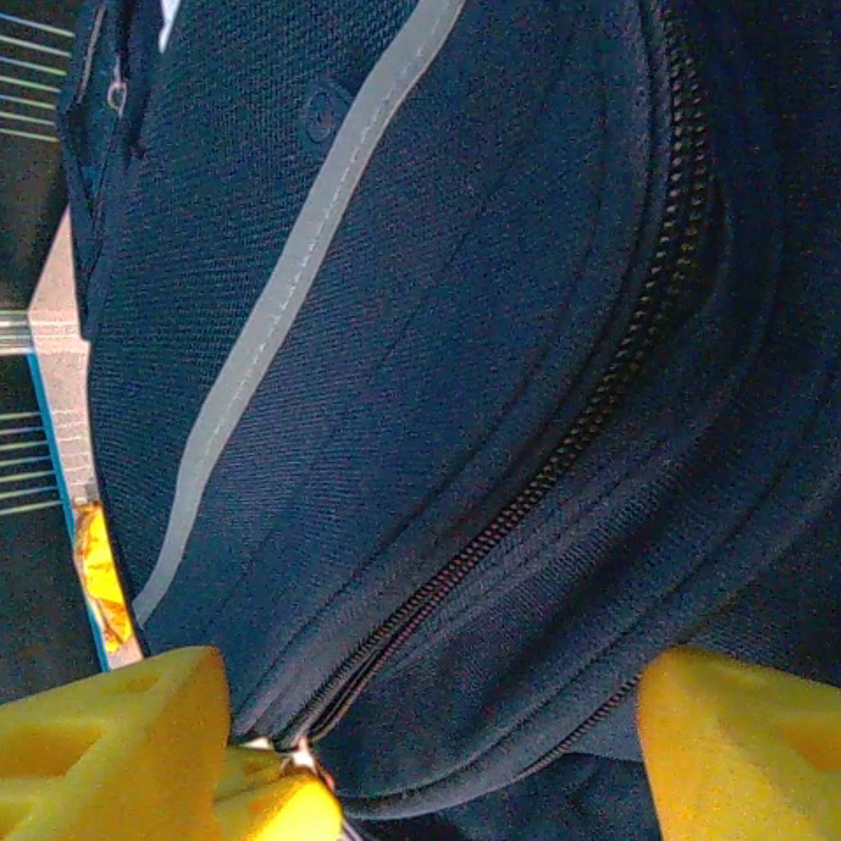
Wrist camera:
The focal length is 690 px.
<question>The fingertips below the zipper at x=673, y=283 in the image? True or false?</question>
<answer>True.</answer>
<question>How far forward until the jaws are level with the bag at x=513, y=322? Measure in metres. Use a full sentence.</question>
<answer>The fingertips would come level with the bag at x=513, y=322 after a forward move of 0.023 metres.</answer>
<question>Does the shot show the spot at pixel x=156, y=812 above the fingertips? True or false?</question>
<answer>False.</answer>
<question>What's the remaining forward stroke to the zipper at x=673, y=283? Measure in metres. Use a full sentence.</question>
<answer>The along-axis distance from the fingertips to the zipper at x=673, y=283 works out to 0.016 metres.</answer>
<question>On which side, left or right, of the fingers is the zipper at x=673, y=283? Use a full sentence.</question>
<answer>Horizontally, the zipper at x=673, y=283 is offset from the gripper to the right.</answer>
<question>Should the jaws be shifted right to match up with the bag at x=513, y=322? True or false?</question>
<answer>true</answer>
